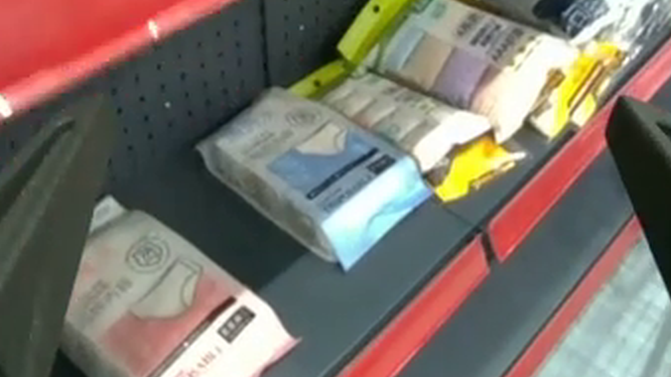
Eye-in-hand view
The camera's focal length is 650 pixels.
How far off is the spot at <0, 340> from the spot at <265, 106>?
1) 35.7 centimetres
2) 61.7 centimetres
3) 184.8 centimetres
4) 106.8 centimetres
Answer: 2) 61.7 centimetres
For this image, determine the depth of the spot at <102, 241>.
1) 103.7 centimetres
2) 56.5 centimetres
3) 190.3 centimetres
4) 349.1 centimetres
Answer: 2) 56.5 centimetres
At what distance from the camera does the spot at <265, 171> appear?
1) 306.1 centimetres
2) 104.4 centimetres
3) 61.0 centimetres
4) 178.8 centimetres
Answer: 3) 61.0 centimetres
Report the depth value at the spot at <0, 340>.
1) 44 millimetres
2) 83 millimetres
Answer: 2) 83 millimetres
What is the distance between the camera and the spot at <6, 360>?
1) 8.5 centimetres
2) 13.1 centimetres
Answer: 1) 8.5 centimetres
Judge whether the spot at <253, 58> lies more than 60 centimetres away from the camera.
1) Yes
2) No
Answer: 1) Yes
